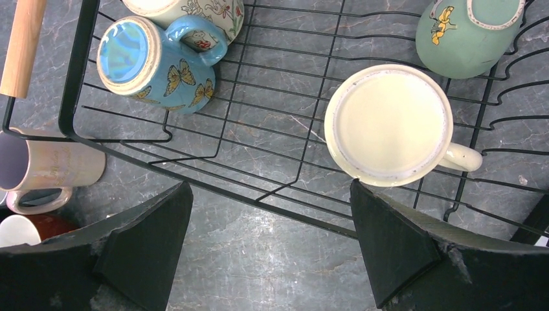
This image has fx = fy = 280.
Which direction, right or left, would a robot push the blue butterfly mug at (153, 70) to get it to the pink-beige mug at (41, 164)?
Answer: left
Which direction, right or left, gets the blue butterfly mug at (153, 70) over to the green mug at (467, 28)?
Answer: right
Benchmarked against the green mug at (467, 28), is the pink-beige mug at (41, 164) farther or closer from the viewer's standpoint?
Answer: farther
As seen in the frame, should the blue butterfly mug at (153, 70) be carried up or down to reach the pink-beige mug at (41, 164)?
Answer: down
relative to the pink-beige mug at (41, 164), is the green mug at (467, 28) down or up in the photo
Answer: up
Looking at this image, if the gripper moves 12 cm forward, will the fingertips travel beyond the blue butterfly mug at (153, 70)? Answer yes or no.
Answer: no
